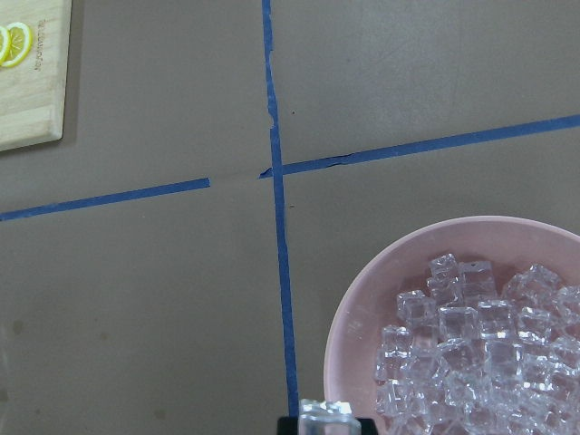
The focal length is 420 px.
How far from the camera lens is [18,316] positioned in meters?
0.456

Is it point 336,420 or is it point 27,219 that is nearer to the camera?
point 336,420

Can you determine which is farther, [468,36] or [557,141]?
[468,36]

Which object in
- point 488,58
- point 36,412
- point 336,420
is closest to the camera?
point 336,420

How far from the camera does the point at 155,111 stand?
466 millimetres

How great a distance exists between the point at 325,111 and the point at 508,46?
174 millimetres

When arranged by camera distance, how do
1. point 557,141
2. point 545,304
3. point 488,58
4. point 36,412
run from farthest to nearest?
point 36,412, point 488,58, point 557,141, point 545,304

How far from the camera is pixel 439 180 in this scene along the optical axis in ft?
1.218

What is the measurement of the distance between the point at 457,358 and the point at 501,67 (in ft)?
0.848

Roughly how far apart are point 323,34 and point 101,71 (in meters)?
0.267

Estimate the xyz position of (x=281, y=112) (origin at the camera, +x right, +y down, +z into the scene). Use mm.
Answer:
(-10, -105, 425)

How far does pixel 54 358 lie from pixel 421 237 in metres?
0.391

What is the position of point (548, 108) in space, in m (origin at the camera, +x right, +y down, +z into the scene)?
(0.222, -0.093, 0.360)

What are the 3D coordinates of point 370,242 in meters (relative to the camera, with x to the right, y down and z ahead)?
(0.071, 0.024, 0.376)

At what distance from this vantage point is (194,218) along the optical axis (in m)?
0.425

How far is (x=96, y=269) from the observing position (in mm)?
443

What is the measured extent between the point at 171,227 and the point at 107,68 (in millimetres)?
221

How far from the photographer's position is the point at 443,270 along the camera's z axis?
315 millimetres

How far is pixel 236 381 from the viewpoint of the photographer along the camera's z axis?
0.381 metres

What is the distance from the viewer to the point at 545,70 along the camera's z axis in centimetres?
36.7

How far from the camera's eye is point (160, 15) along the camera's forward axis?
1.615ft

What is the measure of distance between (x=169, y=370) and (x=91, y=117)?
299 millimetres

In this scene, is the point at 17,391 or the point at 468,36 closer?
the point at 468,36
